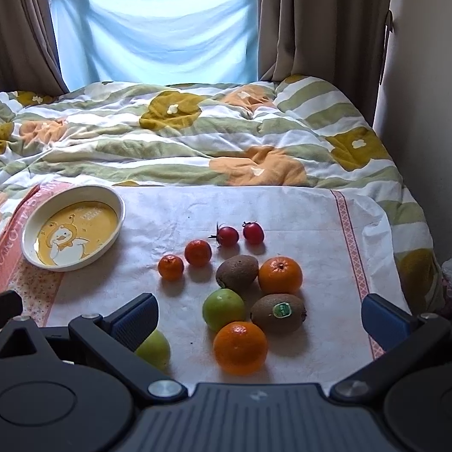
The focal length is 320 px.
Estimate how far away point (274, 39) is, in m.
1.269
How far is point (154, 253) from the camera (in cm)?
47.3
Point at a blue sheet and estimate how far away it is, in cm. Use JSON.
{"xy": [173, 28], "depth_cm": 140.5}
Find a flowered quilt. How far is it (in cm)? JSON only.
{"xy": [296, 130], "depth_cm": 103.5}
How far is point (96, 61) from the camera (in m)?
1.469
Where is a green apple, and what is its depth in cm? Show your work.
Location: (223, 308)
Edge pixels: (202, 316), (242, 300)
Span in the image = √((242 − 202)² + (316 − 300)²) = 43 px
Actual span ≈ 5.3 cm
Distance = focal length × actual span / span in the image = 320 × 5.3 / 43 = 39.4 cm
